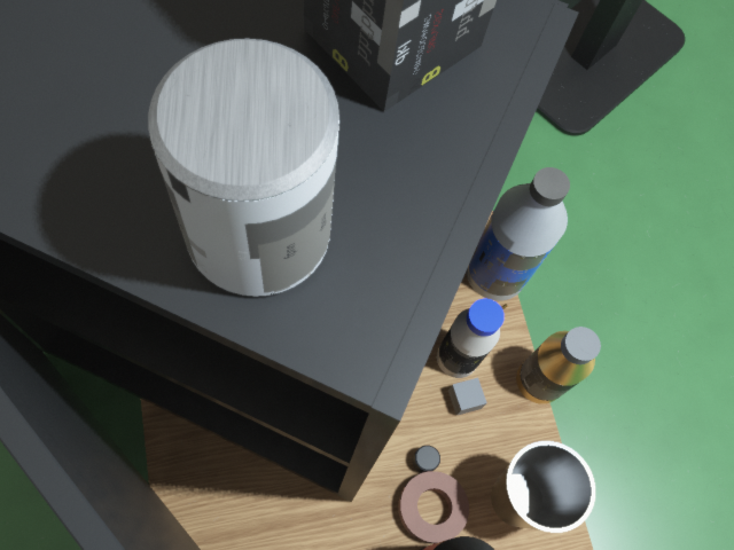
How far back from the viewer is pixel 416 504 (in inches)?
27.61

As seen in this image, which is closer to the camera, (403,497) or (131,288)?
(131,288)

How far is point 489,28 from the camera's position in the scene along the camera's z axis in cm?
45.4

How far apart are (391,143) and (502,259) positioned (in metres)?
0.324

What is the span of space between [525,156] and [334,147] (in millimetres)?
615

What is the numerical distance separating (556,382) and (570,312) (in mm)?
133

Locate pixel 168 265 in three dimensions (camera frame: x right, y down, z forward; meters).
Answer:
(-0.101, -0.005, 0.382)

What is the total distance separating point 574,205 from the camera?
2.803ft

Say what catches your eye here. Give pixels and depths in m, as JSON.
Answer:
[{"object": "cylinder", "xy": [426, 458], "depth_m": 0.716}, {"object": "bottle", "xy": [470, 338], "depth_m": 0.673}, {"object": "cup", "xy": [545, 488], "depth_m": 0.720}, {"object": "block", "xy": [467, 397], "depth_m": 0.736}]

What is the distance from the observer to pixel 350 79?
433mm

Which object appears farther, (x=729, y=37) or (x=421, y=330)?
(x=729, y=37)

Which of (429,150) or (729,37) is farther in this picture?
(729,37)

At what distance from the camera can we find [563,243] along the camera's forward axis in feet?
2.742

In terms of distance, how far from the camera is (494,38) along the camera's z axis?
0.451 m

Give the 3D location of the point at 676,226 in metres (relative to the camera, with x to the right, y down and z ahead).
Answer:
(0.337, -0.053, 0.854)

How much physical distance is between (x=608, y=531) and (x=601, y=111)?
460mm

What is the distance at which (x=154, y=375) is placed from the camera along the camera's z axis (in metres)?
0.730

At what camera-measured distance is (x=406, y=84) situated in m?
0.417
